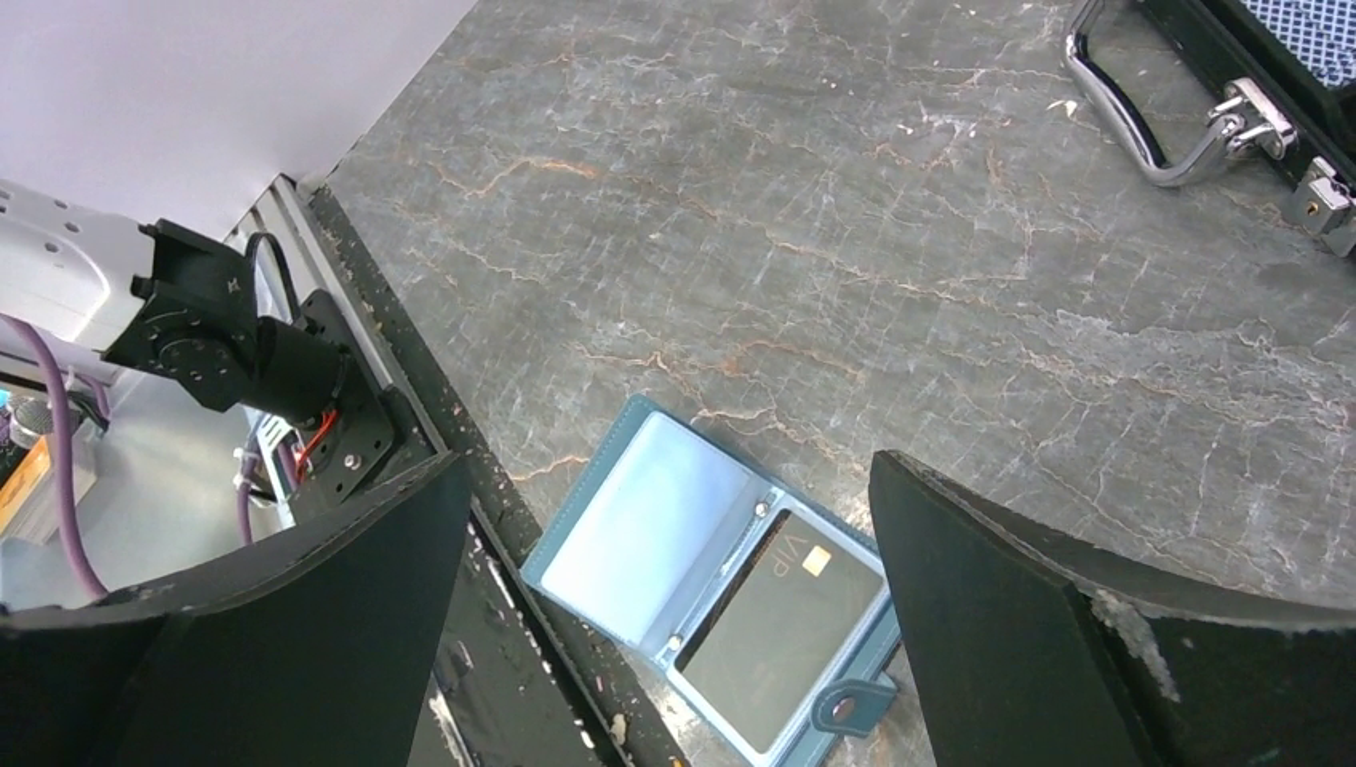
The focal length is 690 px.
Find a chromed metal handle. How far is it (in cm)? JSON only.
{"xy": [1230, 136], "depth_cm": 24.9}
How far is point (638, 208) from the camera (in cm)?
42.8
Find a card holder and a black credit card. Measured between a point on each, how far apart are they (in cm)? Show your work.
Card holder: at (694, 560), depth ≈ 31.0 cm
Black credit card: at (798, 598), depth ≈ 28.6 cm
Offset in the image plane ≈ 4.4 cm
Depth offset = 31.0 - 28.6 = 2.4 cm
Total distance = sqrt(offset in the image plane^2 + depth offset^2) = sqrt(4.4^2 + 2.4^2) = 5.0 cm
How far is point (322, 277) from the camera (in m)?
0.582
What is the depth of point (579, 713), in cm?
32.9
